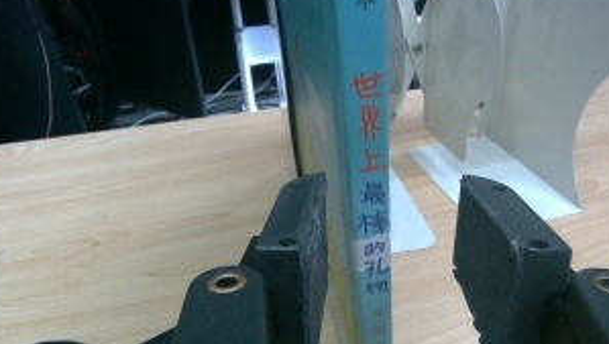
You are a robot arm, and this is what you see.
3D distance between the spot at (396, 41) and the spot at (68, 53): 1676 mm
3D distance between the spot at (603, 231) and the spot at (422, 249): 133 mm
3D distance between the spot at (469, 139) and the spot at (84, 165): 361 mm
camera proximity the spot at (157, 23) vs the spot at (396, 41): The spot at (396, 41)
